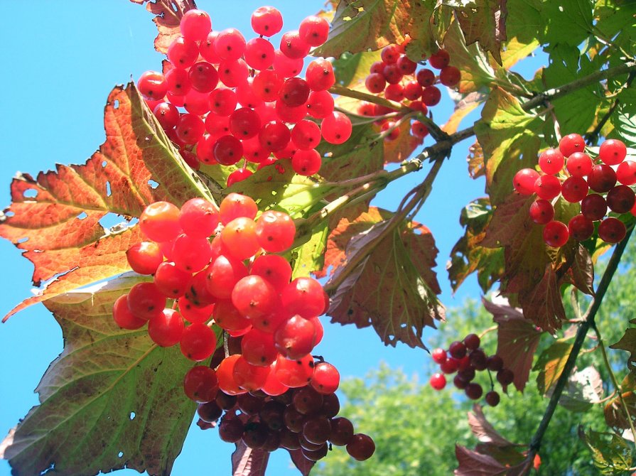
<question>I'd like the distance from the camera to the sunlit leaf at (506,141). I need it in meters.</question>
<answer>0.307</answer>
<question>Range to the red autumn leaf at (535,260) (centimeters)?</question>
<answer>29.1</answer>
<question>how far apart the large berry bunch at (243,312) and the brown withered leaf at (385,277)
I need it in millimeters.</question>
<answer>118</answer>
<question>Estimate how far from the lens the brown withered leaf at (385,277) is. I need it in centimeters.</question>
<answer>32.4</answer>
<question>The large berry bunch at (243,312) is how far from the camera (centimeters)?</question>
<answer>21.3</answer>
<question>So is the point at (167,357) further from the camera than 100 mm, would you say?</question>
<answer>yes</answer>
